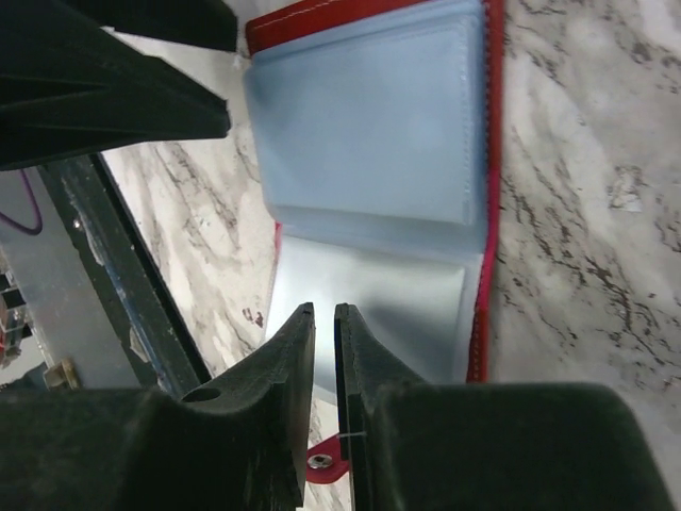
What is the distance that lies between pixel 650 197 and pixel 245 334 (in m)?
0.211

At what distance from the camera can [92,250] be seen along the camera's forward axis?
0.382m

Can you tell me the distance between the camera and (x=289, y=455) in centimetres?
8.7

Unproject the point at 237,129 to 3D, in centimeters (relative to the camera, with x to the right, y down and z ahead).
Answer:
(-5.1, -6.2, 20.0)

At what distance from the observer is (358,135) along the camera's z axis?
0.139 m

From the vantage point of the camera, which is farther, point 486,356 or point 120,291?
point 120,291

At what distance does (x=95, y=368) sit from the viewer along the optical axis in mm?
517

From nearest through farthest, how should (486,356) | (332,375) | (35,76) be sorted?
(35,76), (486,356), (332,375)

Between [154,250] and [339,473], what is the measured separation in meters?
0.218

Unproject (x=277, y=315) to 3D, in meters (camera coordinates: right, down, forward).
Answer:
(-0.030, 0.026, 0.190)

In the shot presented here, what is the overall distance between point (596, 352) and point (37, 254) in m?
0.645

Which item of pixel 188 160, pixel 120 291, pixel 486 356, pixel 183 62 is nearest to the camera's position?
pixel 486 356

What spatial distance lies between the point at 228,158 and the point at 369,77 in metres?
0.105

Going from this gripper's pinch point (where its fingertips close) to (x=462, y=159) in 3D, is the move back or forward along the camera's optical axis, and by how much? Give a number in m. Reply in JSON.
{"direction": "back", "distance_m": 0.032}

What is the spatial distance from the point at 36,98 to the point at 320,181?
0.089m

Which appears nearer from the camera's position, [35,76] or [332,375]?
[35,76]

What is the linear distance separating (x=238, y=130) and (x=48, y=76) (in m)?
0.092

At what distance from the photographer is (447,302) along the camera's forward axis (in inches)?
5.35

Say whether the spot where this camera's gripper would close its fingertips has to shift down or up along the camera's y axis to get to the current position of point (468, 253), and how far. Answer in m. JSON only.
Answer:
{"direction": "up", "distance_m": 0.021}

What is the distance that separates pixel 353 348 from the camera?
10.0 centimetres

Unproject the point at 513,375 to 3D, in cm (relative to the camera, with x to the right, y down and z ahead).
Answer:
(5.7, 3.9, 14.0)

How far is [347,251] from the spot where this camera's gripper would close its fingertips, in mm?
27

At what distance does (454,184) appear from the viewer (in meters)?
0.121

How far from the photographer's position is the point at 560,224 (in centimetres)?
11.7

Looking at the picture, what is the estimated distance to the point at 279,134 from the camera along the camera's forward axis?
16.3cm

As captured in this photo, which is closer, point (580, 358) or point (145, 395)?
point (145, 395)

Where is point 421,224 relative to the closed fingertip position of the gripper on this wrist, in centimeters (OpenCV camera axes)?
(3.1, -3.1, -1.5)
